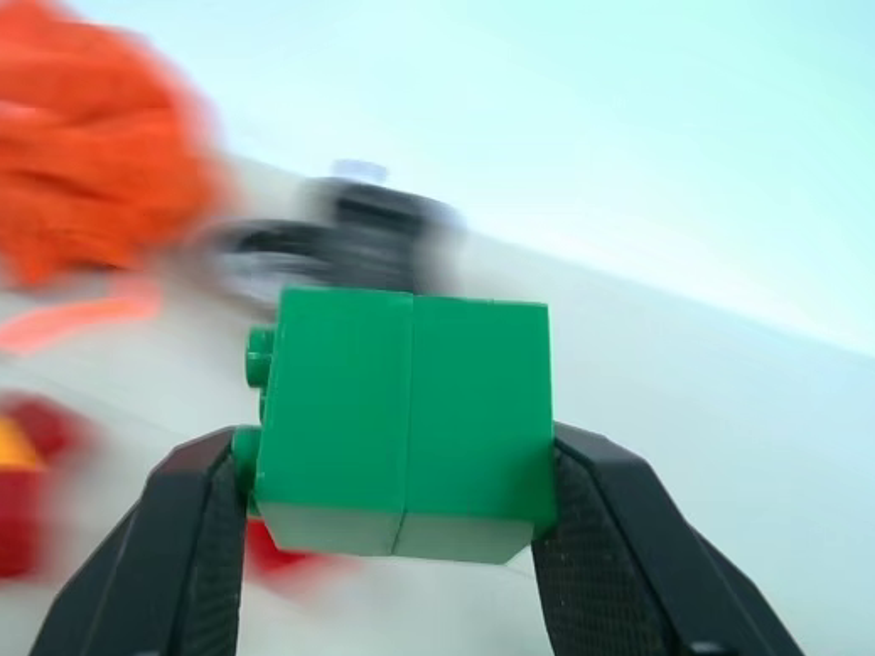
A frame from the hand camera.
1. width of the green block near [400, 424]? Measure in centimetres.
approx. 4.0 centimetres
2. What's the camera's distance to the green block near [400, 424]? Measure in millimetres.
approx. 91 millimetres
